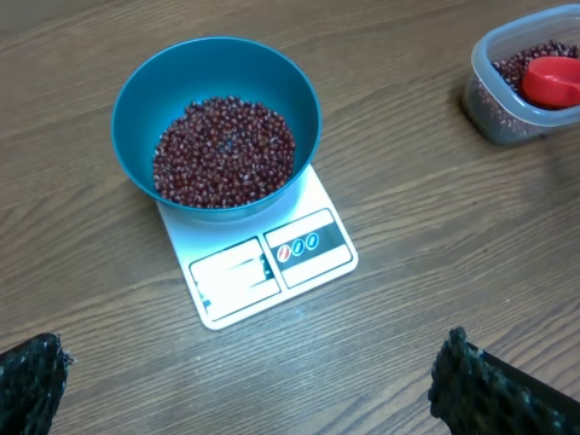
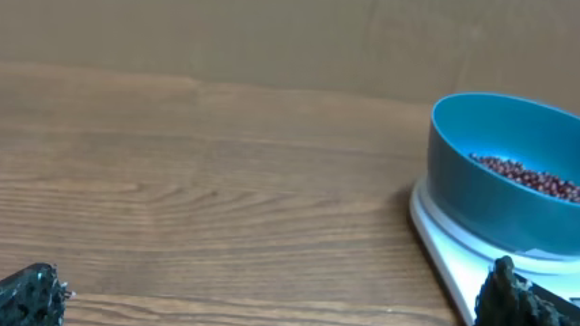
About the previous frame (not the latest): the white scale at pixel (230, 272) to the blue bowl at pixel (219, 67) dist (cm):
19.0
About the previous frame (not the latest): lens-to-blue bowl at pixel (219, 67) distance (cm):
36.1
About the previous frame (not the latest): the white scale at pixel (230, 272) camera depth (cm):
34.7
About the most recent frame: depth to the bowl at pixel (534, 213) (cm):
29.2
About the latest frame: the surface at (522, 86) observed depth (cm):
65.3
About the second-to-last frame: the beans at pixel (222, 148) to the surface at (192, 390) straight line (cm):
21.6
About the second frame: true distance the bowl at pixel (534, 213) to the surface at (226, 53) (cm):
42.8
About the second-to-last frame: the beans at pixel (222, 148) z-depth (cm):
36.3
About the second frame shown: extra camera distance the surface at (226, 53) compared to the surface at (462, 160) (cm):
28.1
